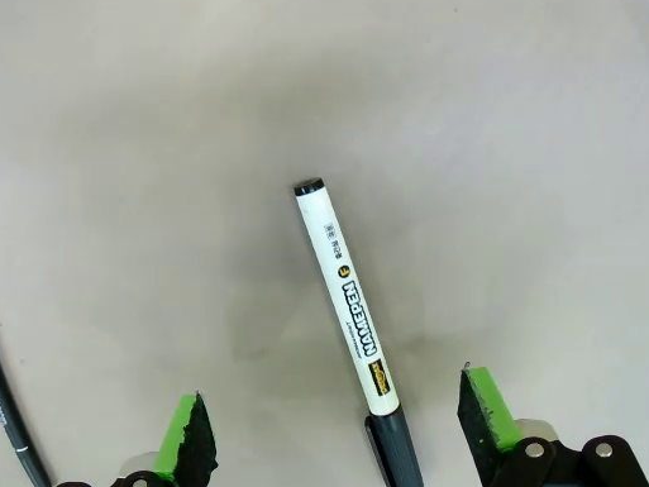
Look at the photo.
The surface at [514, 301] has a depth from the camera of 16cm.
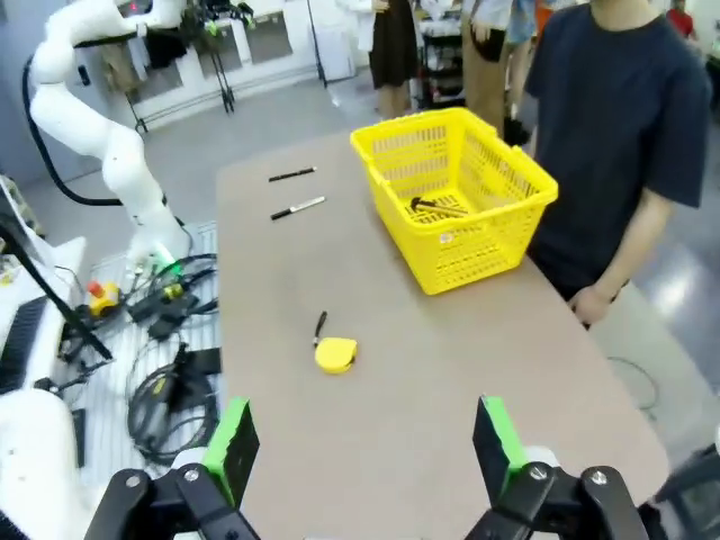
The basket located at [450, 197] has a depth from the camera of 89cm.
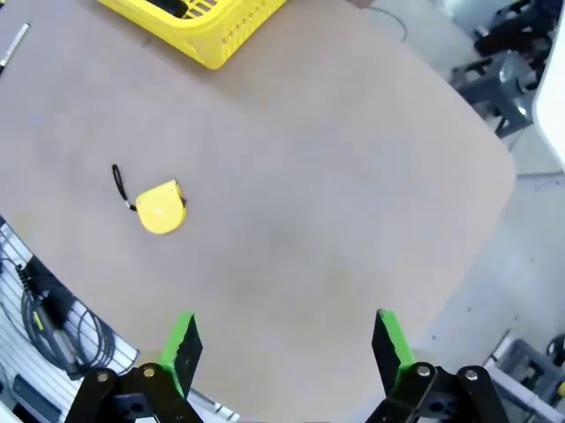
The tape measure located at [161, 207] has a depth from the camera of 38cm.
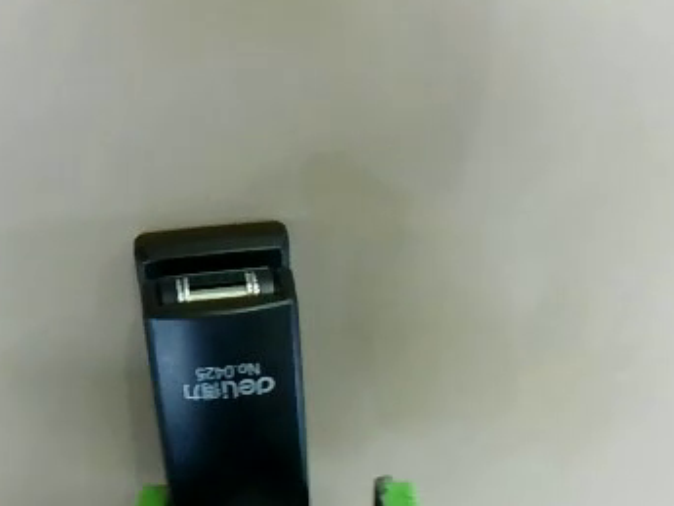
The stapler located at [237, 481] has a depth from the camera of 13cm.
